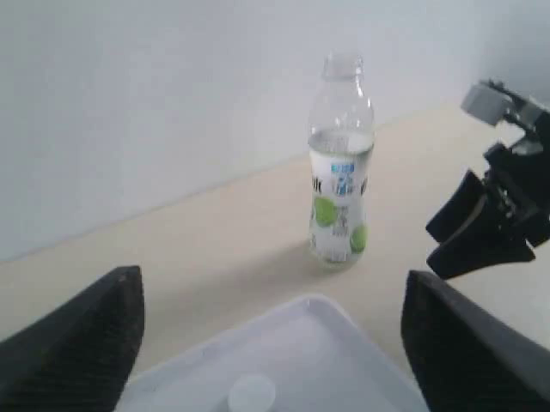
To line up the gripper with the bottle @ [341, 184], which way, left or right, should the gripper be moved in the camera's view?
right

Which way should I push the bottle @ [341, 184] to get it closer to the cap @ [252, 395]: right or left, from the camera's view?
left

